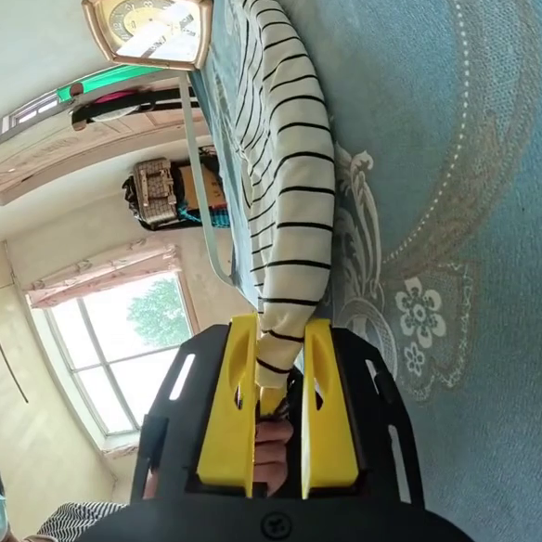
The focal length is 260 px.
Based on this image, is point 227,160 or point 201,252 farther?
point 201,252

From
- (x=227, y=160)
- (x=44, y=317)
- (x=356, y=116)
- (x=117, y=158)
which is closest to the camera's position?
(x=356, y=116)

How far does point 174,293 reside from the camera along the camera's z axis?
3.727 m

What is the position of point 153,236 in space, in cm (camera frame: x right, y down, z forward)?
(-160.1, -52.1, 341.4)

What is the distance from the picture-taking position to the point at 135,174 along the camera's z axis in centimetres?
238.9

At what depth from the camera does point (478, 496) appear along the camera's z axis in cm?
8.0

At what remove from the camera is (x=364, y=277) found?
21.5 centimetres

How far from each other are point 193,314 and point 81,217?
2160 mm

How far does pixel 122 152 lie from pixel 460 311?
261.3cm

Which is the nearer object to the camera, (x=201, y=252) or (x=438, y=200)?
(x=438, y=200)

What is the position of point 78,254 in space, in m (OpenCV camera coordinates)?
(-2.705, -0.352, 3.154)

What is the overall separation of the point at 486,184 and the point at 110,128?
86.34 inches

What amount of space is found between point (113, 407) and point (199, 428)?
5181 mm

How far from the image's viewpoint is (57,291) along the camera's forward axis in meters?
3.156

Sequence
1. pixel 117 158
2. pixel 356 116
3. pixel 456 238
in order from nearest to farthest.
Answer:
pixel 456 238 → pixel 356 116 → pixel 117 158

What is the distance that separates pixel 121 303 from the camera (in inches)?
139.93

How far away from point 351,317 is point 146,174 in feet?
8.889

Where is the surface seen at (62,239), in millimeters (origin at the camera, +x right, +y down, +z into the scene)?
(-2932, -584, 3060)

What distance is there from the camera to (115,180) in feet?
8.785

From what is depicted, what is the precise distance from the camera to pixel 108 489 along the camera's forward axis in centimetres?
306.3

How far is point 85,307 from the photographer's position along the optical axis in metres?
3.416

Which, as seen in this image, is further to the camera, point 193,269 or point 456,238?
point 193,269

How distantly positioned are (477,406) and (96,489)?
216.33 inches
